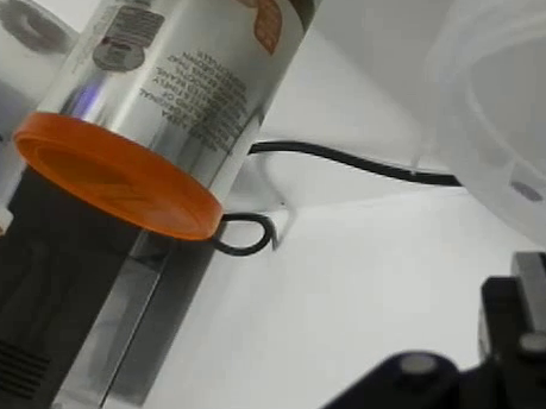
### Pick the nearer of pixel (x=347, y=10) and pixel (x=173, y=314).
pixel (x=347, y=10)

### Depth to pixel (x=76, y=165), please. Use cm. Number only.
30.9

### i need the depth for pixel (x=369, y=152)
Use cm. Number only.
52.9

